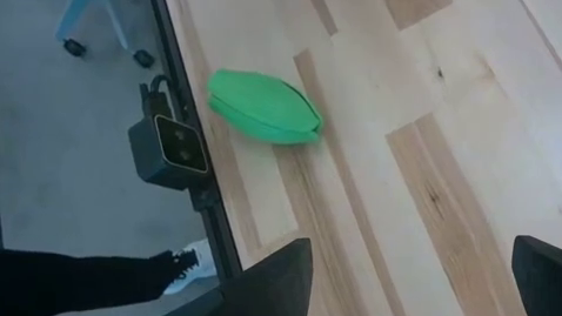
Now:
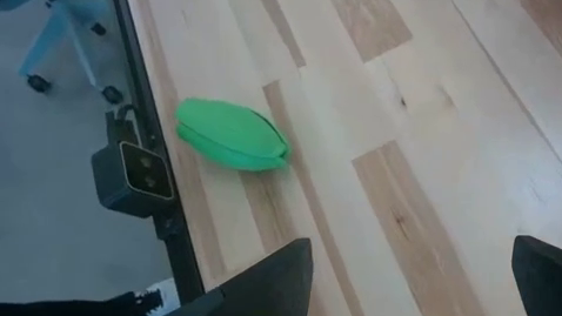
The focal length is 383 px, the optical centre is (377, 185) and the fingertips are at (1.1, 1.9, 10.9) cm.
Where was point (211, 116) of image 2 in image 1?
[242, 89]
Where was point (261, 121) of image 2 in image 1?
[293, 93]
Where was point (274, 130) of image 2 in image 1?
[306, 102]
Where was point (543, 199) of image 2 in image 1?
out of view
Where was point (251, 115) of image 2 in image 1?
[282, 87]
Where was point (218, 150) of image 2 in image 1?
[250, 124]
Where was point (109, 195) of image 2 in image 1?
[147, 169]
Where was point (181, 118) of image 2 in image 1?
[213, 90]
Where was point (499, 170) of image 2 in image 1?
[541, 148]
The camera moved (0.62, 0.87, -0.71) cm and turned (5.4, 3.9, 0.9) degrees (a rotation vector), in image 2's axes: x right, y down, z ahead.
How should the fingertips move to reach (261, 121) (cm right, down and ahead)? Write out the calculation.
Match in image 1: (293, 93)
Lens distortion: small
Corrected for the turn = (293, 93) rotated by (-5.4, -3.9, -0.9) degrees = (266, 131)
Disparity in y = 131 - 121 = 10 px
Pixels from centre = 131 - 185 = -54 px
Depth = (focal length * move down - pixels from centre * move ahead) / disparity = (383 * 0.87 - (-54) * (-0.71)) / 10 = (333.21 - 38.34) / 10 = 294.87 / 10 = 29.5 cm
Right of the camera = (x - centre x) * depth / focal length = (261 - 377) * 29.5 / 383 = -8.9 cm
Down from the camera = (y - centre y) * depth / focal length = (121 - 185) * 29.5 / 383 = -4.9 cm
From the fingertips = (right, down, depth) - fingertips = (-8.9, -4.9, 29.5) - (1.1, 1.9, 10.9) = (-10.0, -6.8, 18.6) cm
Between the fingers? no
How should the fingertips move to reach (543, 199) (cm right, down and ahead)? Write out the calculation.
Match in image 1: out of view, so can't triangulate
Depth by eye: about 25.9 cm
Right of the camera = (x - centre x) * depth / focal length = (543 - 377) * 25.9 / 383 = 11.2 cm
Down from the camera = (y - centre y) * depth / focal length = (199 - 185) * 25.9 / 383 = 0.9 cm
From the fingertips = (right, down, depth) - fingertips = (11.2, 0.9, 25.9) - (1.1, 1.9, 10.9) = (10.1, -1.0, 15.0) cm
Between the fingers? no
